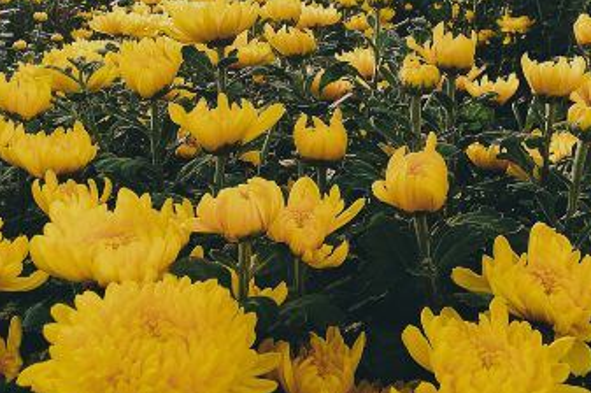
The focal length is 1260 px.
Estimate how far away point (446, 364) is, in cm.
61.0
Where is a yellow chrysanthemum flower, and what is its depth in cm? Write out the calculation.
Location: (151, 372)
Edges: (21, 385), (277, 358)
Apparent size = sqrt((277 - 21)**2 + (385 - 358)**2) = 257 px
Real size ~ 12.4 cm
Depth = focal length * real size / apparent size = 1260 * 12.4 / 257 = 60.8 cm
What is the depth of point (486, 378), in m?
0.61
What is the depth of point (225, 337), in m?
0.61
